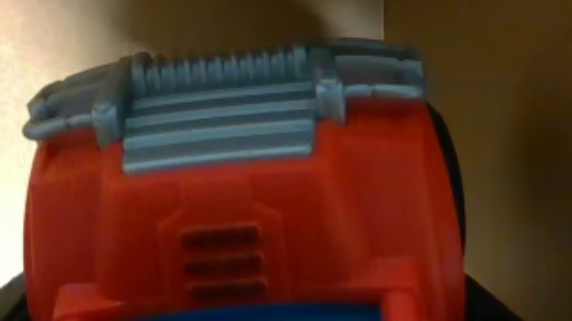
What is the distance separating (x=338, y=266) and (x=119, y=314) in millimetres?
27

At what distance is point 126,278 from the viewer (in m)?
0.070

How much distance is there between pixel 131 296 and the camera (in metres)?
0.070

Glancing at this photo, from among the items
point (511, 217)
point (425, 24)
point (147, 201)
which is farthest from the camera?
point (425, 24)

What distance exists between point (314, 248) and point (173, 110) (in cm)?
2.5

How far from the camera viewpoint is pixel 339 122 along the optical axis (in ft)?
0.242

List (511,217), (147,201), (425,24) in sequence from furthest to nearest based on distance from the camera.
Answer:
(425,24) > (511,217) > (147,201)

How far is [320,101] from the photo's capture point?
0.073 meters

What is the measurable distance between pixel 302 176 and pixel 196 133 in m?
0.014

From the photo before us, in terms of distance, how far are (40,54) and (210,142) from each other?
105 mm

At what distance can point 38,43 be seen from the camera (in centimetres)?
15.3

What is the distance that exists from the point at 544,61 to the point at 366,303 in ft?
0.163

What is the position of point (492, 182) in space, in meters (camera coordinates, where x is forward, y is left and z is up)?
(0.113, -0.039, -0.004)

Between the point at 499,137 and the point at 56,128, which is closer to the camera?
the point at 56,128

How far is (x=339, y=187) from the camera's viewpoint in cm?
7.0

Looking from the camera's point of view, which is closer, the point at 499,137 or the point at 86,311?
the point at 86,311

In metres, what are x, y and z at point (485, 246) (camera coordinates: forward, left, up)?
(0.118, -0.038, -0.016)

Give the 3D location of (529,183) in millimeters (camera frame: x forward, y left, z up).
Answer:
(102, -41, -4)

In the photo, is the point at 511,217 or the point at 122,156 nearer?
the point at 122,156

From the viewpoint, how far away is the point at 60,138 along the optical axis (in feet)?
0.247

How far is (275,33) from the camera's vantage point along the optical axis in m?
0.161

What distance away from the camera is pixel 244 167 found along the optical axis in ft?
0.225
